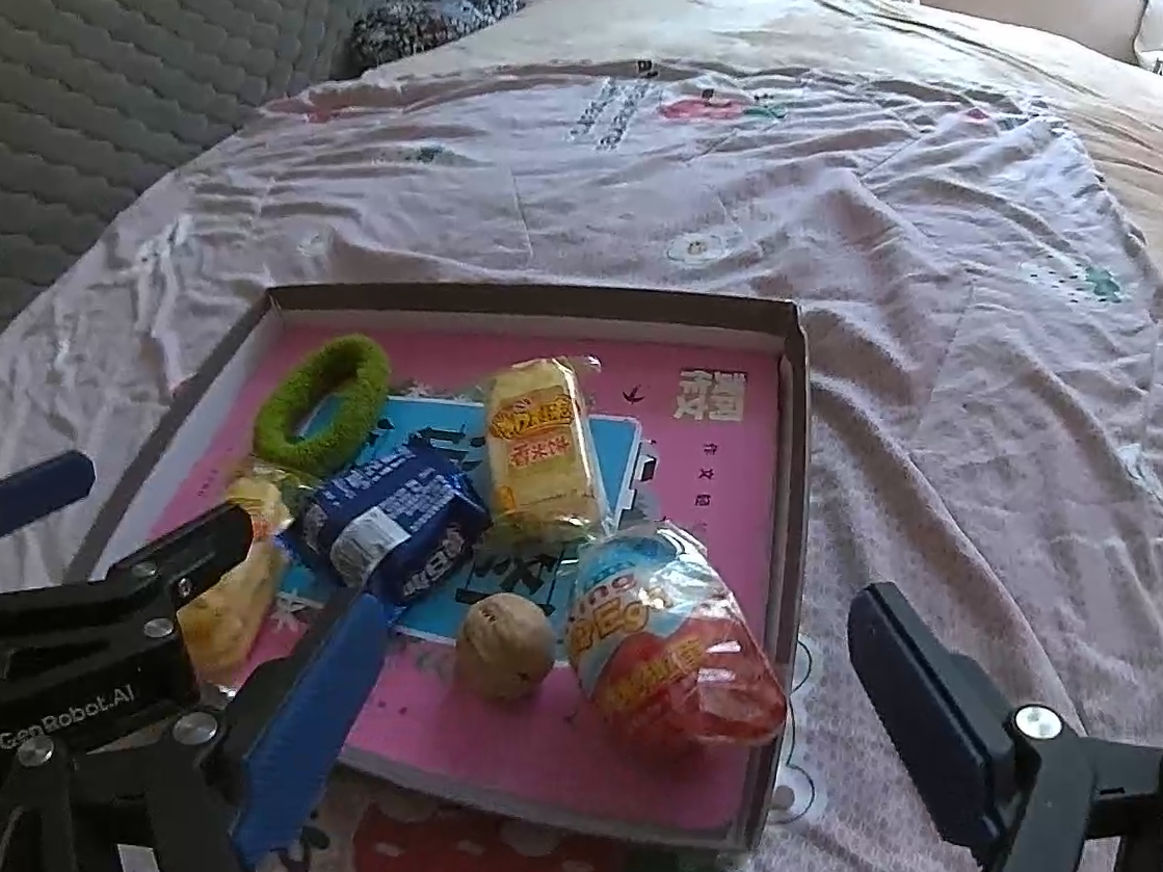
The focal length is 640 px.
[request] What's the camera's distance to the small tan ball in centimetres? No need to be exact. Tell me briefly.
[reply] About 18 cm from the camera.
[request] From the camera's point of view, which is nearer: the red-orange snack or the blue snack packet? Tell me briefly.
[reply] The red-orange snack, I think.
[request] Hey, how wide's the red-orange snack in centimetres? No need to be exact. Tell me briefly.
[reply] Best guess: 5 cm.
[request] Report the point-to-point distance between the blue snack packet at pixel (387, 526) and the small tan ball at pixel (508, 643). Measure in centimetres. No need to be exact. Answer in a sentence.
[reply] It comes to 7 cm.
